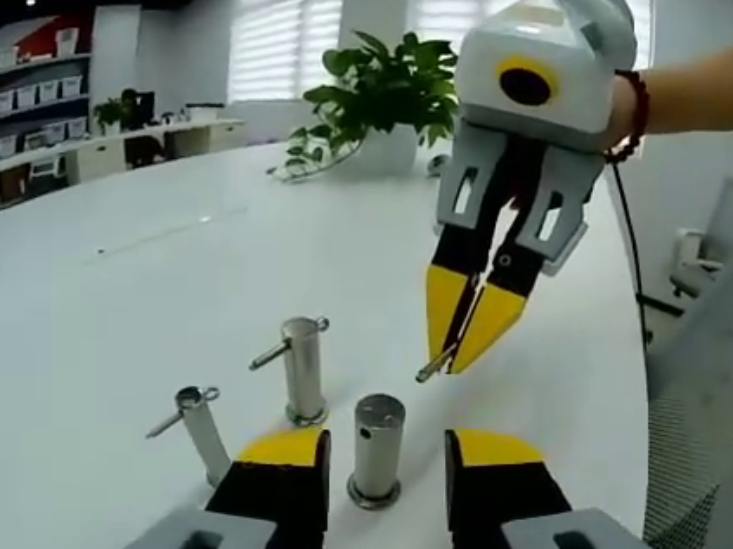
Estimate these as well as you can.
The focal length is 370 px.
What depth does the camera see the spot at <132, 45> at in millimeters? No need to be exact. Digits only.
3627

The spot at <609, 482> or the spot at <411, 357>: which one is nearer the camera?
spot at <609, 482>

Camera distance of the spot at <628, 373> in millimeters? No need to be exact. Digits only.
242

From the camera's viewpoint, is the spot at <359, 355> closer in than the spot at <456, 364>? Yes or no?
no

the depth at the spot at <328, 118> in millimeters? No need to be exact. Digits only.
767

